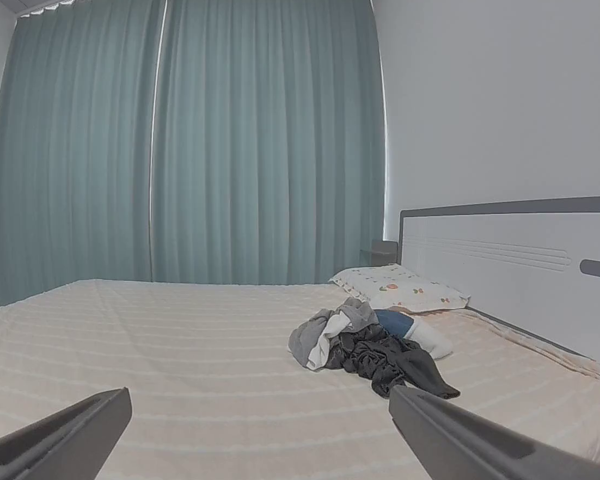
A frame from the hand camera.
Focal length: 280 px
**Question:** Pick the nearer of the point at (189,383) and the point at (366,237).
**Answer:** The point at (189,383).

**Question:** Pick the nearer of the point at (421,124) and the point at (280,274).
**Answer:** The point at (421,124).

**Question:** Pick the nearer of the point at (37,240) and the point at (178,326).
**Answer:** The point at (178,326).

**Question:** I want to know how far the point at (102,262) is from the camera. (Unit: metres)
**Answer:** 1.81 m.

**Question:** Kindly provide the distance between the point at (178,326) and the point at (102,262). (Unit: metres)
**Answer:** 1.43 m.

